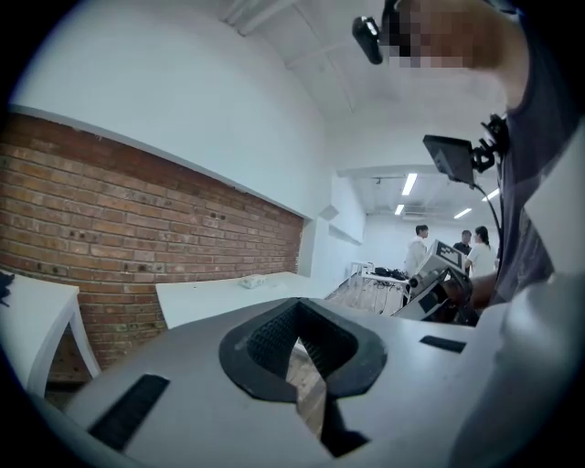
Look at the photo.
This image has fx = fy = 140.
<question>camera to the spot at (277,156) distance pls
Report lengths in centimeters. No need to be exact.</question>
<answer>105 cm</answer>
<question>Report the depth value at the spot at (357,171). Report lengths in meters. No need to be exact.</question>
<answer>1.58 m</answer>
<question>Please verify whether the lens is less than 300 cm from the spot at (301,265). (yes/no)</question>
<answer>yes</answer>
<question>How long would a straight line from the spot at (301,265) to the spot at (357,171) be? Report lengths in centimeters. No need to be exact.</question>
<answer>139 cm</answer>
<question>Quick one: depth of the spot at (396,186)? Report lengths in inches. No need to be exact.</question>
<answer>125 in</answer>
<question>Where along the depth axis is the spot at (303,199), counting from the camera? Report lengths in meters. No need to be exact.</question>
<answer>1.42 m</answer>
